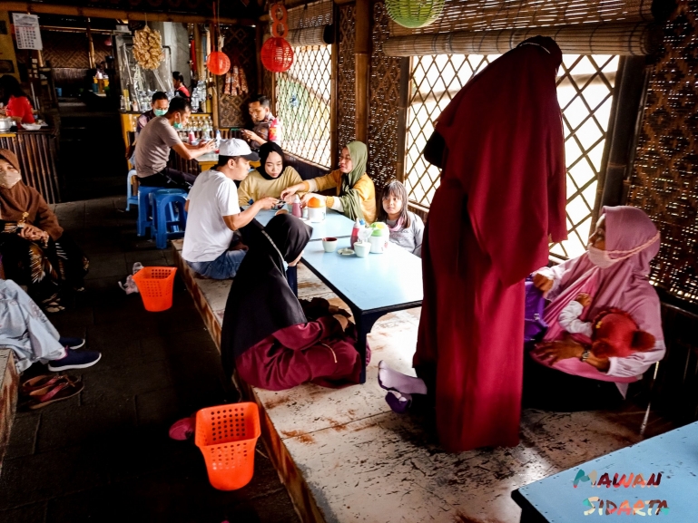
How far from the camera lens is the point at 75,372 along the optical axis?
3.47 m

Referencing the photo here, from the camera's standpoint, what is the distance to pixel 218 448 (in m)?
2.32

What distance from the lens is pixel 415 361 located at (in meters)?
2.67

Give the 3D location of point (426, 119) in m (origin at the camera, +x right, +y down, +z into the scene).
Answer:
(0.71, -1.31, 4.64)

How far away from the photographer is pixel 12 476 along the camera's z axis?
8.29 ft

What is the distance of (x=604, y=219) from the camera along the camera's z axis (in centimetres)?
246

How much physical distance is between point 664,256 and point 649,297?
437 mm

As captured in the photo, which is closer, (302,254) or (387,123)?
(302,254)

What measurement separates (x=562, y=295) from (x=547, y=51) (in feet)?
4.38

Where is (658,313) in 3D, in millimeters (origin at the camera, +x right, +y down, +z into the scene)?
(1462, 245, 2380)

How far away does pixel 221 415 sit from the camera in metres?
2.52

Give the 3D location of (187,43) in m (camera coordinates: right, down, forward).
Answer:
(-3.95, -5.35, 12.33)

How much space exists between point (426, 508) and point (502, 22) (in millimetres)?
3063

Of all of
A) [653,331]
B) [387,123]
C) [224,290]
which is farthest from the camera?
[387,123]

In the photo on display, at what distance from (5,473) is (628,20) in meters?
3.97

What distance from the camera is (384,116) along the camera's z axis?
5086mm

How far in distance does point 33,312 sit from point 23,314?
0.33 ft

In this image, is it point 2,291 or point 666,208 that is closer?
point 666,208

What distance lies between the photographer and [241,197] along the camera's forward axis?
495 cm

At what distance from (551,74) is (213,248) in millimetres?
3019

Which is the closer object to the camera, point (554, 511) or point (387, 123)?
point (554, 511)

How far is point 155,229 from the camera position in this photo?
6.23 metres

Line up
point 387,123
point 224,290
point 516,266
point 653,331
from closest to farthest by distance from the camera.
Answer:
1. point 516,266
2. point 653,331
3. point 224,290
4. point 387,123
